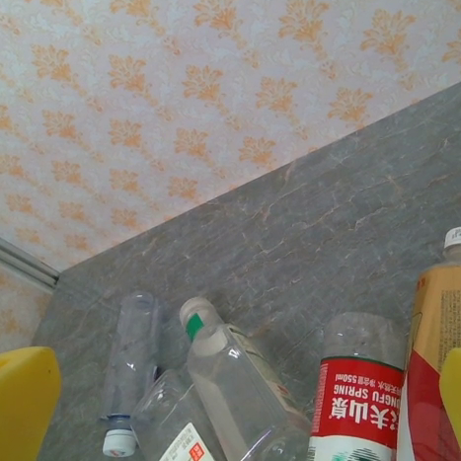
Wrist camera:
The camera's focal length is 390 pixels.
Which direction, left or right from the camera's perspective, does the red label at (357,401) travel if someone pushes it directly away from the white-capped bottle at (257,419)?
right

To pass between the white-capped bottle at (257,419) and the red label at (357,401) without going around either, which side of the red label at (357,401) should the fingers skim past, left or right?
left

